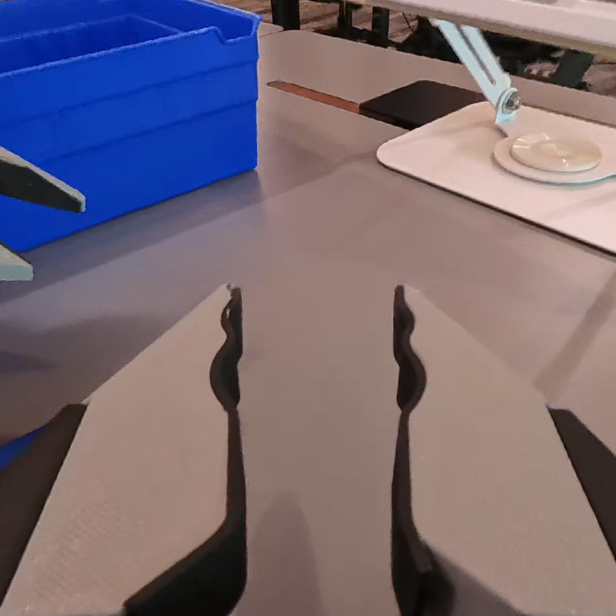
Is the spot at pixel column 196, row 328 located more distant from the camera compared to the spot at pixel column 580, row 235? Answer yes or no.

No.

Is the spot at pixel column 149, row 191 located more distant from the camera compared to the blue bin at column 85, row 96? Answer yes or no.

Yes.

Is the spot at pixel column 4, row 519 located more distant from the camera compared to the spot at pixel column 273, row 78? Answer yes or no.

No.

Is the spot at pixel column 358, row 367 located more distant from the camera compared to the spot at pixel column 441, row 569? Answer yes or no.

Yes.

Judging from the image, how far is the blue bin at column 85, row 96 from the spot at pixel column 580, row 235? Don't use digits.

Thirty centimetres.

